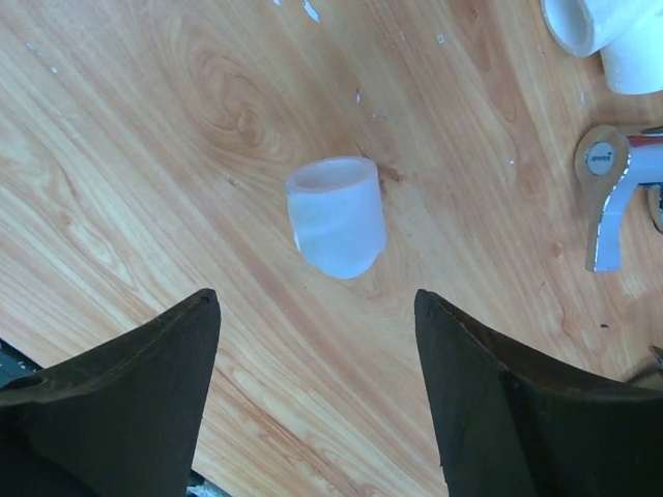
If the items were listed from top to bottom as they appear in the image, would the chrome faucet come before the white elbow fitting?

no

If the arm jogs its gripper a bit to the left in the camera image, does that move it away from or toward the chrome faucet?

away from

